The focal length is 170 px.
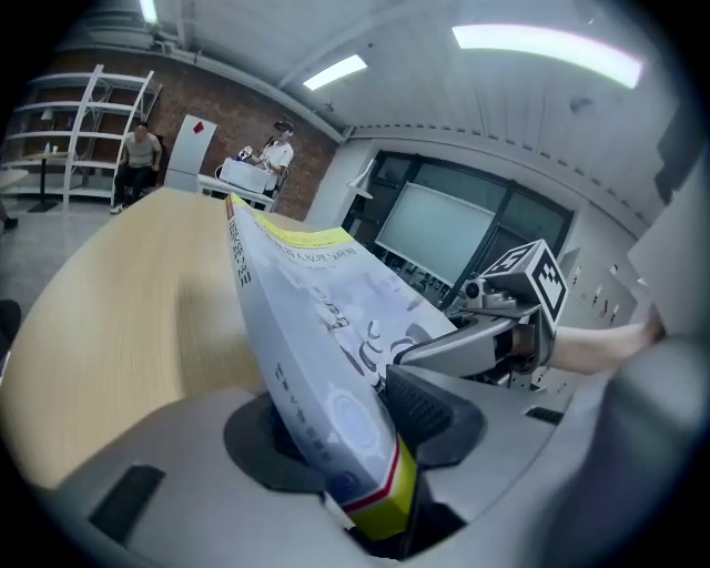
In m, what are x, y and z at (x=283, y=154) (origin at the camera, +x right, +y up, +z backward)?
(-0.887, 1.643, -1.715)

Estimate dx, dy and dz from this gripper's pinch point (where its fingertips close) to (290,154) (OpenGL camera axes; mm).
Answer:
(-850, 1777, -1707)

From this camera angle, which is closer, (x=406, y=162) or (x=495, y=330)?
(x=495, y=330)

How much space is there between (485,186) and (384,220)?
177.0 centimetres

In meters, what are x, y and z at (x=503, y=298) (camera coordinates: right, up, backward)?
(0.138, -0.014, -0.124)

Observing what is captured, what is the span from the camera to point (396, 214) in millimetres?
2819

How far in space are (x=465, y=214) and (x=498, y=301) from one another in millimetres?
2683

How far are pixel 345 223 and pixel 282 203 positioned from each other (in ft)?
5.074

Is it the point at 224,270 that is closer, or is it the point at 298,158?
the point at 224,270

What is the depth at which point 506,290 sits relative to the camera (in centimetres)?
13.0

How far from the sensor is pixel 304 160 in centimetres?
316.4

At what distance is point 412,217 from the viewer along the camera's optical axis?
103.76 inches

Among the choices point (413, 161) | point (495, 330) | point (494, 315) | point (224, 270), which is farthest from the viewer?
point (413, 161)

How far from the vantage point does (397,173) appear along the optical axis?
112.44 inches

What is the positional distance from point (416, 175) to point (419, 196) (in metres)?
0.543

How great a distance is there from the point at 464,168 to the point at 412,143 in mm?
963

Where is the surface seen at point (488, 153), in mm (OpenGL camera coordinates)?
(1777, 1726, -1503)

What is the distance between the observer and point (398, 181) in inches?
111.37

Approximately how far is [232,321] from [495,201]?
307.1cm

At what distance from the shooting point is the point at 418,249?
8.422 feet

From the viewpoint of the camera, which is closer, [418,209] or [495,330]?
[495,330]

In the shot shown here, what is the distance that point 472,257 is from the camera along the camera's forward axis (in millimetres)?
1968

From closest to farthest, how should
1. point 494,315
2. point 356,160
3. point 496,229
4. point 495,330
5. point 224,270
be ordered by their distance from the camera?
point 495,330 < point 494,315 < point 224,270 < point 496,229 < point 356,160

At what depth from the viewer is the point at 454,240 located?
86.89 inches

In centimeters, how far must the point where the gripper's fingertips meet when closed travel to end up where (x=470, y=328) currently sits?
8.9

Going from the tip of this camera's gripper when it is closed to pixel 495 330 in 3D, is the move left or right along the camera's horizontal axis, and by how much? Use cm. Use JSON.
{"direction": "right", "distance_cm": 9.8}
